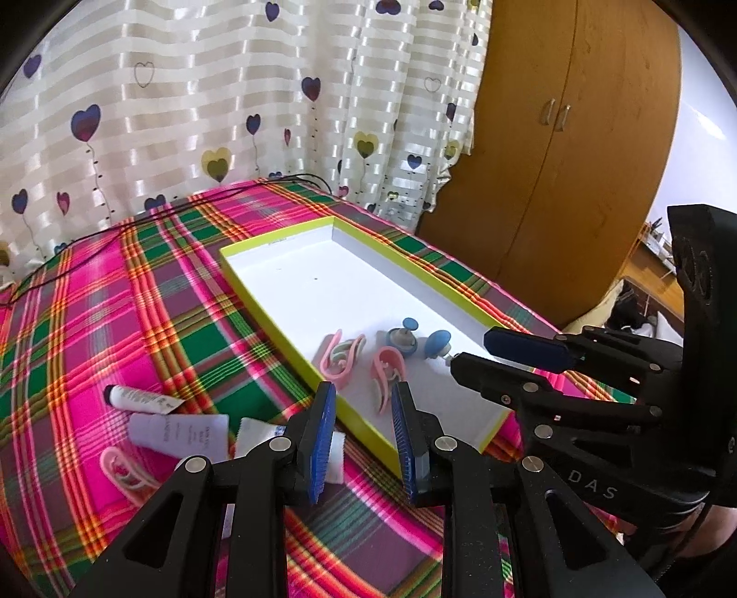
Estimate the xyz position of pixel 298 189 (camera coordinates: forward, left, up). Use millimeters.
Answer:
(496, 131, 244)

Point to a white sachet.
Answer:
[258, 435]

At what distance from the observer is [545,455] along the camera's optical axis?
0.073 metres

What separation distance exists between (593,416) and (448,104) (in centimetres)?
91.7

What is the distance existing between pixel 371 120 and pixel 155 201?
0.558 meters

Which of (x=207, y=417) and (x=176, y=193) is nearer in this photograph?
(x=207, y=417)

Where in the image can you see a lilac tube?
[180,433]

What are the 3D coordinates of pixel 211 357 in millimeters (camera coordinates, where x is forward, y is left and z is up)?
(203, 125, -33)

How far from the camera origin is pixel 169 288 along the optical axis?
251 mm

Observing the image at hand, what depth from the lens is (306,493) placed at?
6.5 cm

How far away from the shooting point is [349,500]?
14.6 cm

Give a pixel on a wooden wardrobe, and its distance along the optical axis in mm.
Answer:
(576, 160), 616 mm

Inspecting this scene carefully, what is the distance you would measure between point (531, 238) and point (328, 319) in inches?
35.93

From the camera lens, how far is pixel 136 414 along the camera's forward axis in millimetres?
131

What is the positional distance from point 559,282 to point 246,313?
100.6 cm

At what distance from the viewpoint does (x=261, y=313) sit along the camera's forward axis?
209mm

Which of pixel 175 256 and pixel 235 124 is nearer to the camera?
pixel 175 256

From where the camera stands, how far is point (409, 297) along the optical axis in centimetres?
29.3

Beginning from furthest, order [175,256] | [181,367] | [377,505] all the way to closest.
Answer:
[175,256], [181,367], [377,505]

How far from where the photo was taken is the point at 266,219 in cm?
38.4

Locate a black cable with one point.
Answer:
(187, 204)

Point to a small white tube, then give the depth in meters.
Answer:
(138, 398), 0.144 meters
